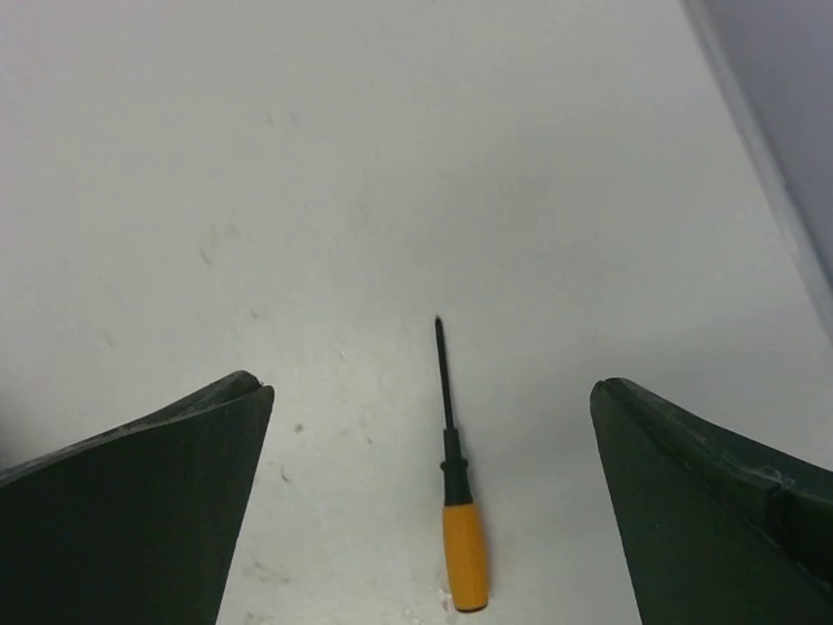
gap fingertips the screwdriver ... 18.5 cm
